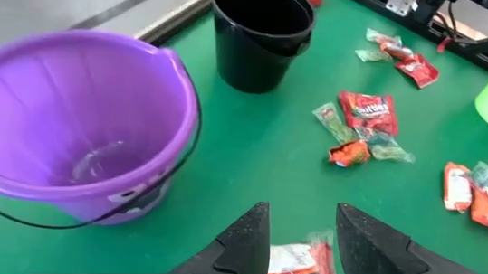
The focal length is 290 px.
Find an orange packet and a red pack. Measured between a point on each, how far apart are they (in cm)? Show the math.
Orange packet: at (457, 184), depth ≈ 44.2 cm
Red pack: at (368, 109), depth ≈ 48.0 cm
Gap across the image ≈ 17.2 cm
Depth gap = 48.0 - 44.2 = 3.8 cm
Total distance = sqrt(gap across the image^2 + depth gap^2) = sqrt(17.2^2 + 3.8^2) = 17.6 cm
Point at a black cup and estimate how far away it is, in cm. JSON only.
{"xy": [252, 20], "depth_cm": 47.6}
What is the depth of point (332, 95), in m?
0.50
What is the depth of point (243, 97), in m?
0.45
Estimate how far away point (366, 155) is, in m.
0.43
